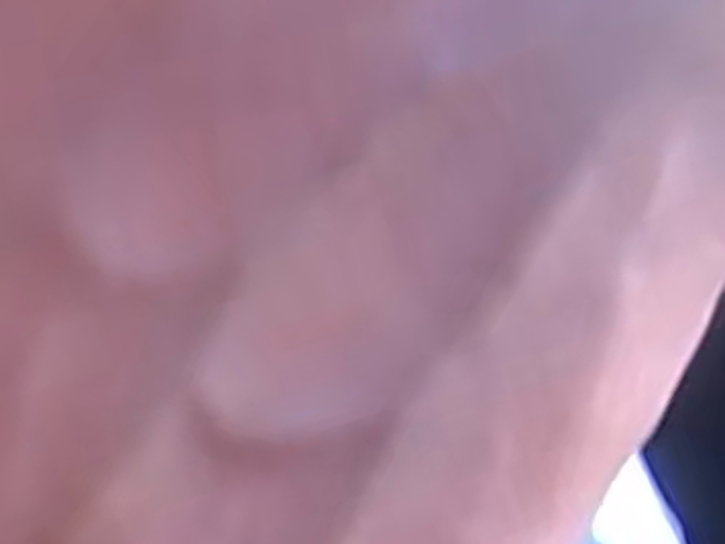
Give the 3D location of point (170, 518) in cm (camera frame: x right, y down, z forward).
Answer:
(-1.3, 1.7, 9.5)

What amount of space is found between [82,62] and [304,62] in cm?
1.4

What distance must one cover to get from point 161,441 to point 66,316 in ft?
0.034

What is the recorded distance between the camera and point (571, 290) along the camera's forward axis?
0.303 feet

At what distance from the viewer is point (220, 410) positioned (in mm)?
93

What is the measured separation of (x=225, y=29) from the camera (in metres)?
0.089

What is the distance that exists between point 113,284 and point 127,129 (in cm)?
1.0

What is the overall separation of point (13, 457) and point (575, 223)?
4.0 cm

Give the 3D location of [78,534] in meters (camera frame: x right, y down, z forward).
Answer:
(-0.019, 0.018, 0.094)

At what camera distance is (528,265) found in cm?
9.1

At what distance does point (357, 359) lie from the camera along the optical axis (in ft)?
0.304

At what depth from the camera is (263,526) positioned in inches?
3.74

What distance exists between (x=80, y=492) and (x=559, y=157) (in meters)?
0.039

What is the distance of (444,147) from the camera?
8.9 centimetres

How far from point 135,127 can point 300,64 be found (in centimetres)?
1.1

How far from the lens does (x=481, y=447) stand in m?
0.095

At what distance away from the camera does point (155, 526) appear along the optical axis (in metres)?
0.095

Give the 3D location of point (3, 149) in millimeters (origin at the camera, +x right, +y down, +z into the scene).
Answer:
(-22, -8, 92)
